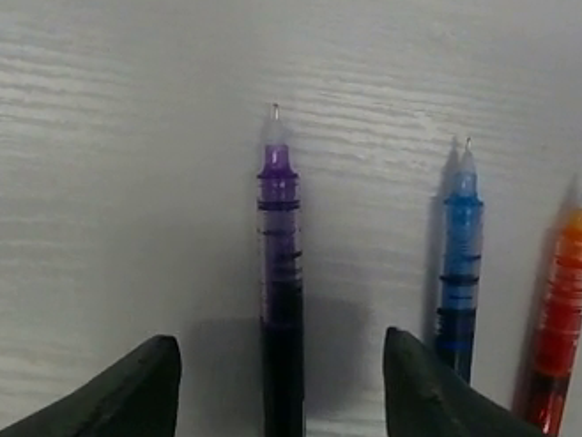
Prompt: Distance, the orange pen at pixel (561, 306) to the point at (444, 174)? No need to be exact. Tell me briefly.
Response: About 42 millimeters apart.

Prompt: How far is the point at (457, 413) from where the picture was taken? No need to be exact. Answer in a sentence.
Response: That's 94 millimeters.

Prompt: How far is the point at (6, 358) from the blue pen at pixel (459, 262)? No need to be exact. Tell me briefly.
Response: Somewhere around 101 millimeters.

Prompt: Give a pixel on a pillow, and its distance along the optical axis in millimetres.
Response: There isn't a pillow in this view.

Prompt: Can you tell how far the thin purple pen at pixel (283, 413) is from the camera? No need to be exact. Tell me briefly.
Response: 155 millimeters, roughly.

